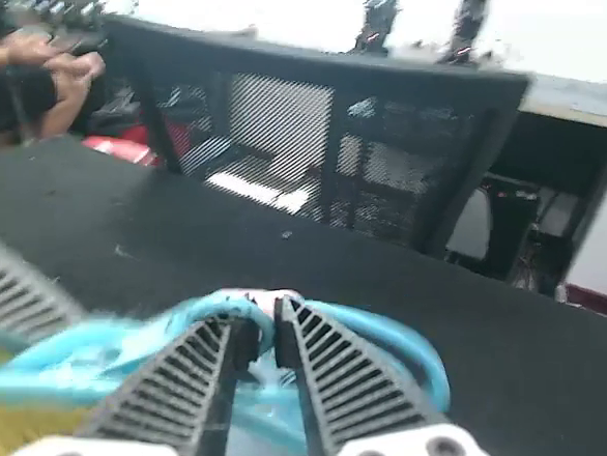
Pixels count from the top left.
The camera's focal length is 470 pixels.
If I'm looking through this camera, how far away is the spot at x=408, y=123? No need to be exact.
=> Somewhere near 51 centimetres.
How far does the camera sit from the spot at x=186, y=187? No need to be exact.
=> About 59 centimetres from the camera.
So how far is the spot at x=368, y=370 from the spot at x=271, y=50? No need to be exact.
=> Roughly 46 centimetres.
At what distance from the camera does the spot at x=322, y=343 appear? No need to be exact.
=> The camera is 11 centimetres from the spot at x=322, y=343.
Between the spot at x=368, y=370 and the spot at x=271, y=50, which is nearer the lens?
=> The spot at x=368, y=370, I think.
What's the distance to the spot at x=413, y=133 from the camera position? No need to be exact.
=> Around 51 centimetres.
